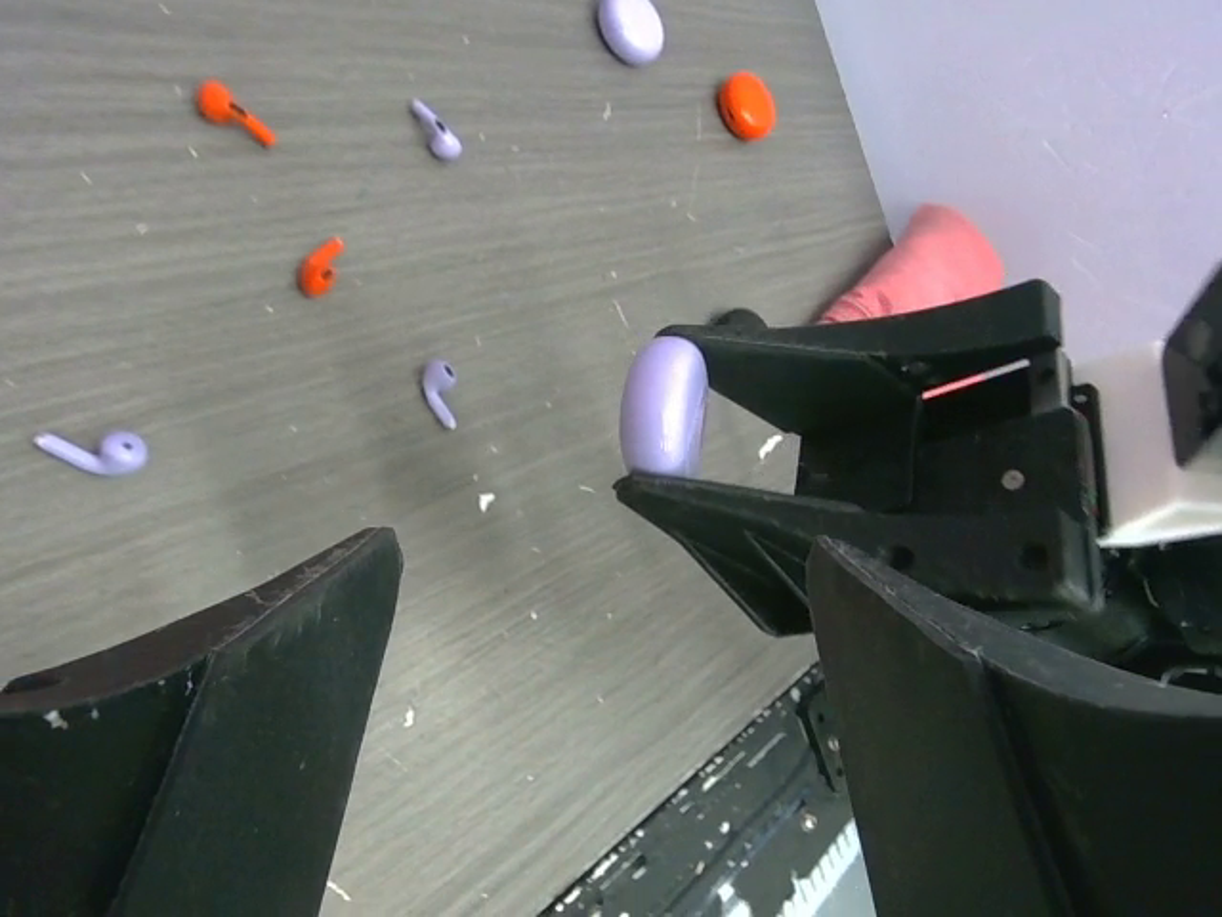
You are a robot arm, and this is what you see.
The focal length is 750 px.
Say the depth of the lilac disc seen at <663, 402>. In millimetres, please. 215 mm
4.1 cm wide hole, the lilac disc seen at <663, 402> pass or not yes
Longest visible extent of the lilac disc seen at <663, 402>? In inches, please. 1.6 in
